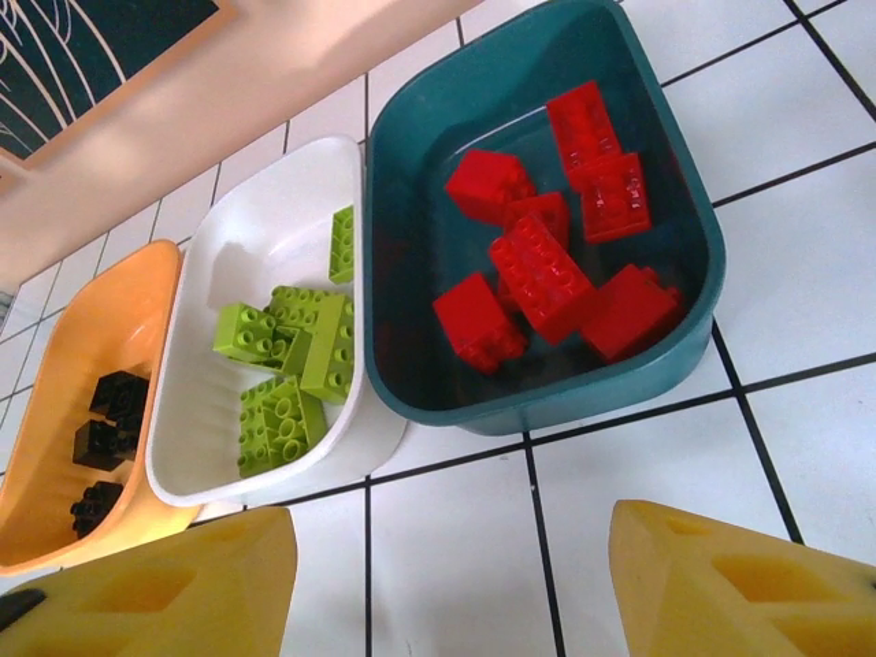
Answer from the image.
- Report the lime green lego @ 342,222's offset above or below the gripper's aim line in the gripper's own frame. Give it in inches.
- Down by 1.4 in.
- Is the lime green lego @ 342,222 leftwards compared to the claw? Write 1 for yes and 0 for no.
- 1
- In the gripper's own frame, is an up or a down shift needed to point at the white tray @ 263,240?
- Down.
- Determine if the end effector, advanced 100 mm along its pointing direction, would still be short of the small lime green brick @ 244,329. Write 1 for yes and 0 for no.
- 1
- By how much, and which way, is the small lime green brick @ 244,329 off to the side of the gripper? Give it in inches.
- Left by 5.1 in.
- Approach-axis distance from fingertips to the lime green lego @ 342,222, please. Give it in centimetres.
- Approximately 33.6 cm.
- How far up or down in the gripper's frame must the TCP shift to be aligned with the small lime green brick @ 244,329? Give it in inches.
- Down by 3.3 in.
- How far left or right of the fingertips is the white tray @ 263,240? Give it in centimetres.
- Left by 14.6 cm.
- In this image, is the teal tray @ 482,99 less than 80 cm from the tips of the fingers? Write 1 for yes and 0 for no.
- 1
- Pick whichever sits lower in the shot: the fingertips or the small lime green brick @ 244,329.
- The fingertips.
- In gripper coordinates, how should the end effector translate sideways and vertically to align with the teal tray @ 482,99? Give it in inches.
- Right by 1.1 in, then up by 2.1 in.
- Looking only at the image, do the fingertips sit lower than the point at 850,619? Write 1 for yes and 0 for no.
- 0.
